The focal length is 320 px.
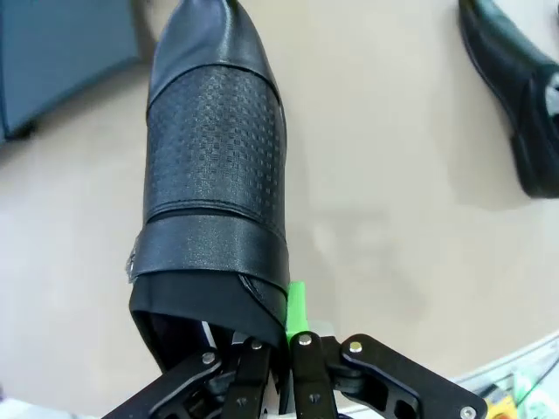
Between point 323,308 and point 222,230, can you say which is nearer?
point 222,230

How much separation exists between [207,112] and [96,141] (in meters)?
0.289

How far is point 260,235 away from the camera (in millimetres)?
116

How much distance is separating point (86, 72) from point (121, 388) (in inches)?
14.49

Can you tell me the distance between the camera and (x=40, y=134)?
0.339 meters

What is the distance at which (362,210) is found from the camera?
304 mm

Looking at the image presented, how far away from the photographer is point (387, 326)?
29.6 centimetres

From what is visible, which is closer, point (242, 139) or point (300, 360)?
point (300, 360)

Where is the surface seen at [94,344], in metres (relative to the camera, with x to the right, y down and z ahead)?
(-0.232, 0.160, 0.320)

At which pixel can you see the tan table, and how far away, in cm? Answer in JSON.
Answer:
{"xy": [393, 175], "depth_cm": 30.3}

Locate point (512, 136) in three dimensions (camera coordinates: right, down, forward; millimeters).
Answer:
(264, -90, 291)

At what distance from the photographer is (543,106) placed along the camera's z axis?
0.698 feet

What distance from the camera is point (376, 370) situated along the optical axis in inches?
3.45

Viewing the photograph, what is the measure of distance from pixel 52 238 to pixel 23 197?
0.089m

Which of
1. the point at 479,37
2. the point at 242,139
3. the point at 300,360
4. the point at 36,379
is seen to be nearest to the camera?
the point at 300,360

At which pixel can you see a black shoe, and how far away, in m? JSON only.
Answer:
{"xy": [214, 175], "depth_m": 0.115}

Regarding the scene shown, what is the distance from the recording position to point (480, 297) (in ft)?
0.948

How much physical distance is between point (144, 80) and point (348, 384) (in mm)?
367

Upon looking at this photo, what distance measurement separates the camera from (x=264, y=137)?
12.8cm
